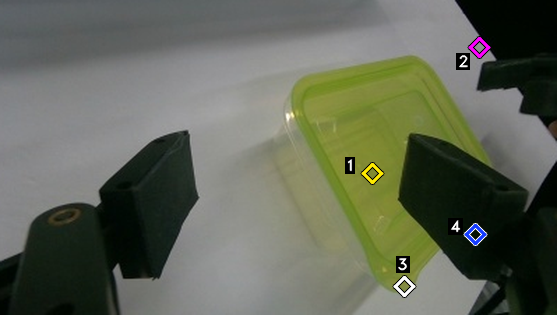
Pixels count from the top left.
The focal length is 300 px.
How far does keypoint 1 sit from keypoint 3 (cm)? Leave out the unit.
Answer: 9.9
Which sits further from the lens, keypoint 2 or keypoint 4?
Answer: keypoint 2
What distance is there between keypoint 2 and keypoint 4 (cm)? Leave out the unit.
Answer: 49.9
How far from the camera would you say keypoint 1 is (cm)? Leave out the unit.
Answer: 22.7
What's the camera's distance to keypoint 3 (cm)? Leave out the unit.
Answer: 14.2
